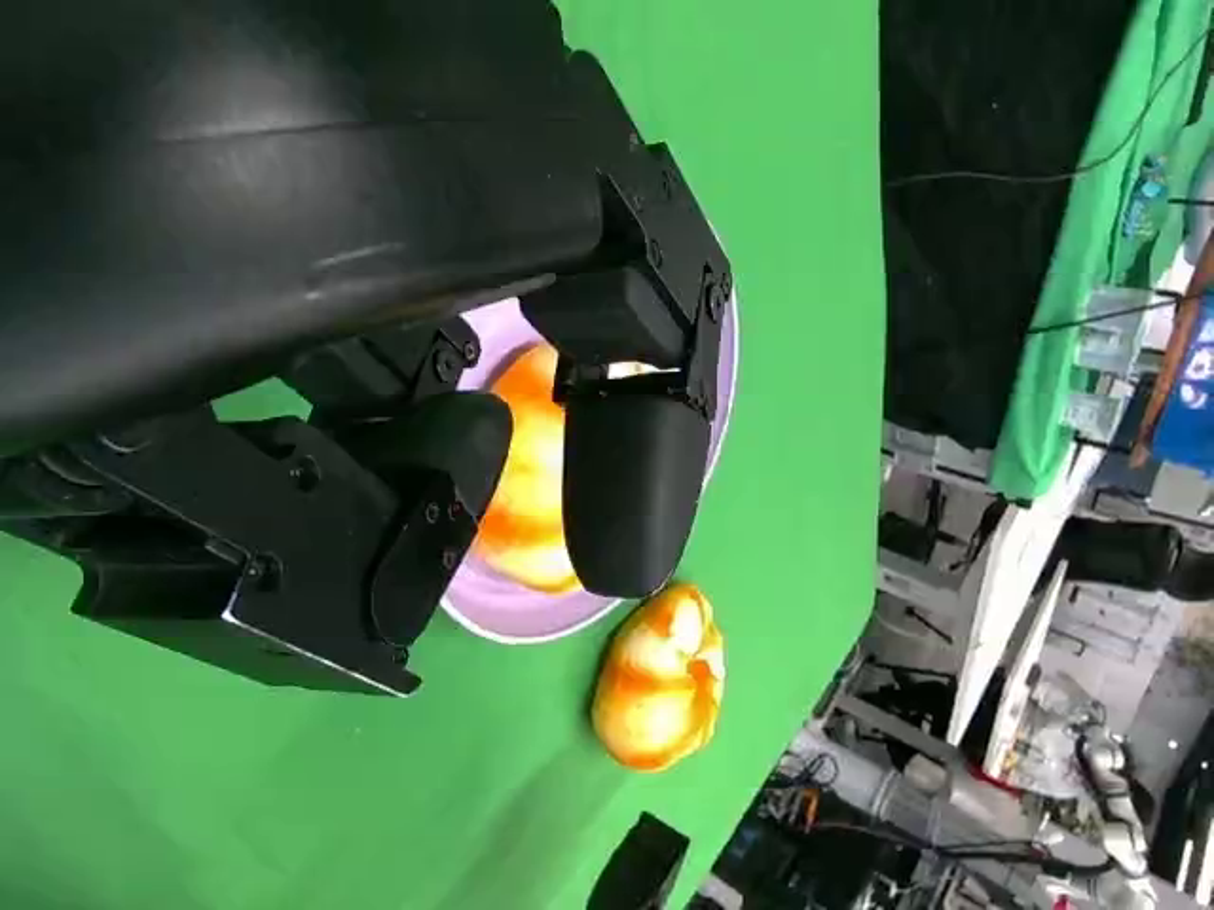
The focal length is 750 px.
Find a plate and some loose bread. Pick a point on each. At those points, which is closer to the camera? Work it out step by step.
Plate: pixel (496, 607), depth: about 30.8 cm
Loose bread: pixel (659, 683), depth: about 40.1 cm
Compare the depths: 30.8 < 40.1
Closer to the camera: plate
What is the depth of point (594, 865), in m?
0.471
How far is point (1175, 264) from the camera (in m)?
1.355
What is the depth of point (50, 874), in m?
0.209
